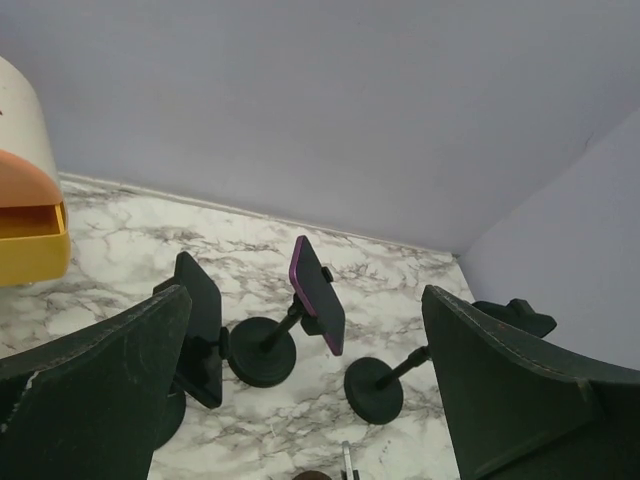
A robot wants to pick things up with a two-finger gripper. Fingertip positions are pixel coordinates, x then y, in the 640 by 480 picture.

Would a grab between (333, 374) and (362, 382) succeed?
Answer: No

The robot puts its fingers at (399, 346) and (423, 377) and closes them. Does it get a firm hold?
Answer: Yes

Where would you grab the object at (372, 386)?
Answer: [[403, 349], [419, 374]]

